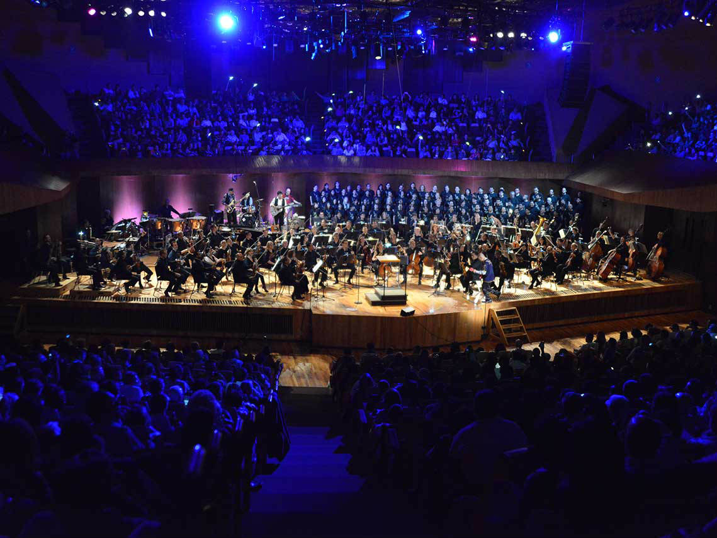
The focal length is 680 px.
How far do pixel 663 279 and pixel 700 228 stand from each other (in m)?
1.66

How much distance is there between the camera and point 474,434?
3.64m

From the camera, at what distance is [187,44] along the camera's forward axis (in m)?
23.4

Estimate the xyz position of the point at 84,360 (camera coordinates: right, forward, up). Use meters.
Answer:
(-3.10, 7.73, -1.03)

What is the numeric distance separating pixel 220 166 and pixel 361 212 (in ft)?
15.0

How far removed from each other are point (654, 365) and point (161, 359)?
5.81m

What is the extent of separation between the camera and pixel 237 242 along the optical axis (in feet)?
52.1

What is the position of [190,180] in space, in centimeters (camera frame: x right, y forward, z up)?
(-565, 2299, 297)

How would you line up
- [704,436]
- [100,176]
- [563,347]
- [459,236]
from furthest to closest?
[100,176] > [459,236] > [563,347] > [704,436]

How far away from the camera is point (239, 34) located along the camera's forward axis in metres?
22.8

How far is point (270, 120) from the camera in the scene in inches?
893

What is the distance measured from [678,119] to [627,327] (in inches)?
297

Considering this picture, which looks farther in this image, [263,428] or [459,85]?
[459,85]

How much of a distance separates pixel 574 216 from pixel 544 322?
707cm

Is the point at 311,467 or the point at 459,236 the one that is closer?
the point at 311,467

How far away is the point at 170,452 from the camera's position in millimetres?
3198

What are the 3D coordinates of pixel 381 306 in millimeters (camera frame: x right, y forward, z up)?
(482, 14148, -776)

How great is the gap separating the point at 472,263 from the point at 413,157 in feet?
29.4

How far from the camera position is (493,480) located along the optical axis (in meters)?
3.33

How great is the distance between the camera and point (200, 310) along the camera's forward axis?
45.4ft

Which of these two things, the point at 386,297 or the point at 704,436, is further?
the point at 386,297

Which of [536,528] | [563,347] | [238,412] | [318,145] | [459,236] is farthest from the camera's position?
[318,145]

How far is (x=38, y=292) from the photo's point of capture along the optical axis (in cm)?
1410
